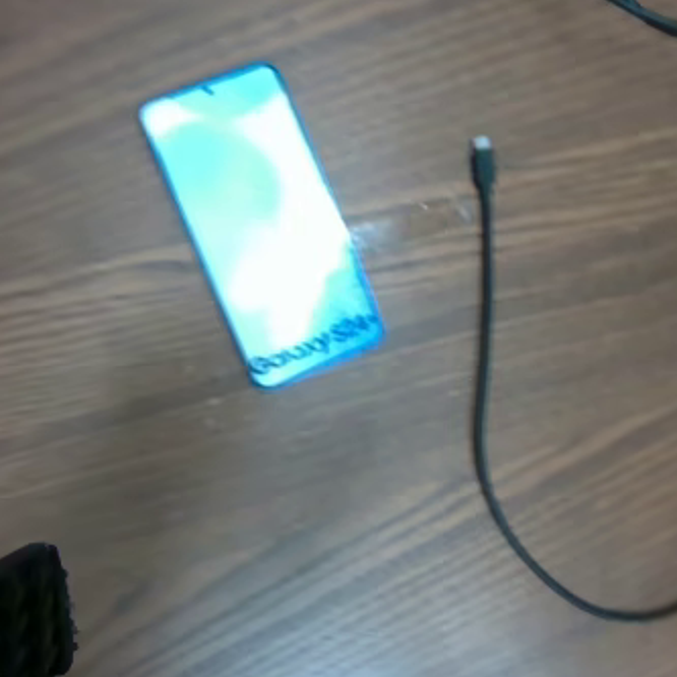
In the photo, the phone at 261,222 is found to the left of the gripper.
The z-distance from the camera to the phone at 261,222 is 34.2cm.
